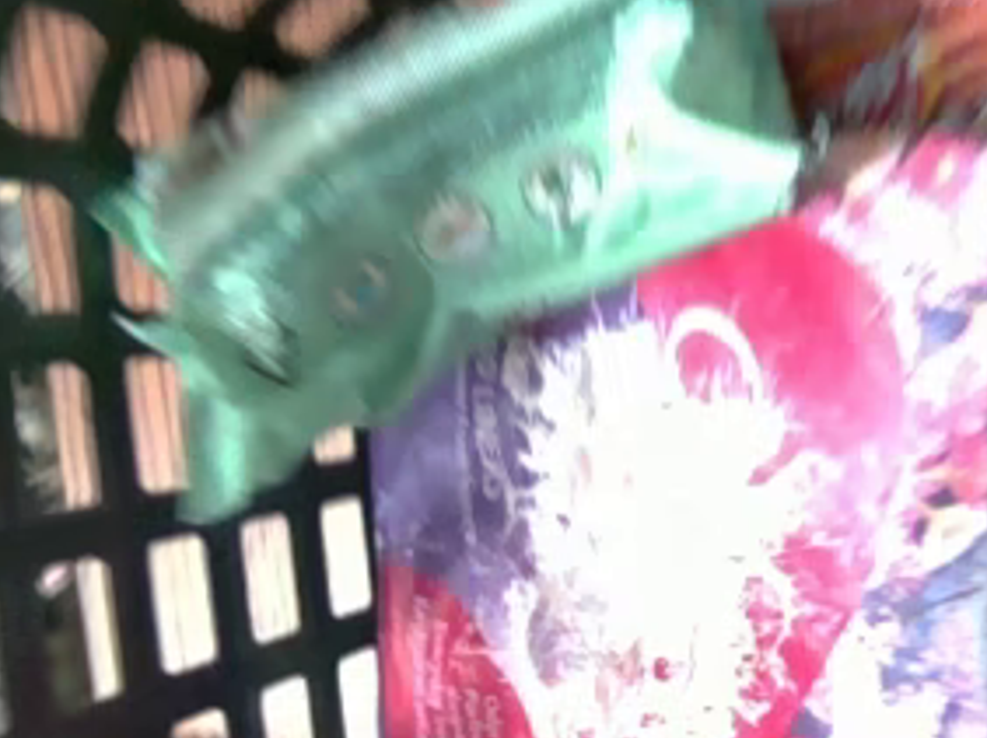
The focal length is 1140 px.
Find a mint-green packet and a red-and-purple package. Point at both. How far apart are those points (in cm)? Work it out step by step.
Mint-green packet: pixel (547, 138), depth ≈ 18.2 cm
Red-and-purple package: pixel (701, 487), depth ≈ 19.1 cm
Difference in the image plane ≈ 6.2 cm
Depth difference = 19.1 - 18.2 = 0.9 cm
Total distance = √(difference in the image plane² + depth difference²) = √(6.2² + 0.9²) = 6.3 cm
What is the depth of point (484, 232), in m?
0.19
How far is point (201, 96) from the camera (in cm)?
22.2
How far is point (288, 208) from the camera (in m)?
0.18
